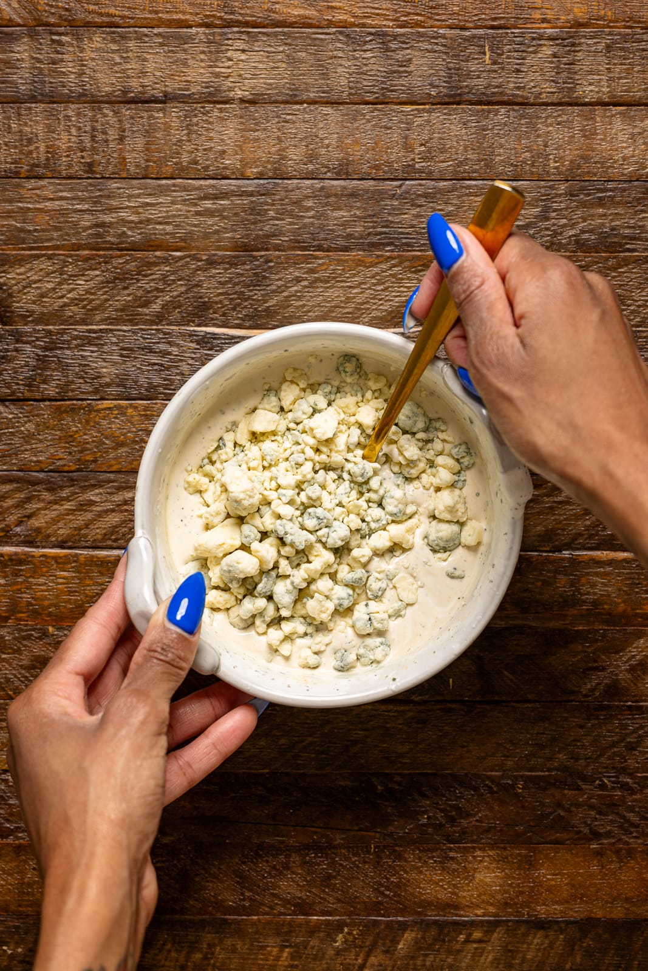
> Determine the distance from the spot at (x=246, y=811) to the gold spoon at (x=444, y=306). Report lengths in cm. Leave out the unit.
27.3
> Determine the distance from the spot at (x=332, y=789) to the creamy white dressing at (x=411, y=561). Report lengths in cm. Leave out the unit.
13.1
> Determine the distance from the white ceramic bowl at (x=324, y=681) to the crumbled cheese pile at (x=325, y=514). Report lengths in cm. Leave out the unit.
7.6
